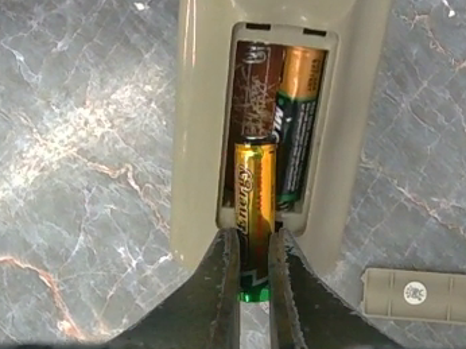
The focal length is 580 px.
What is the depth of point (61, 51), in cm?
28.5
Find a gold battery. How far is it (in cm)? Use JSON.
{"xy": [255, 151], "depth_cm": 14.1}
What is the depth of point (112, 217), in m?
0.286
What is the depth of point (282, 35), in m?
0.130
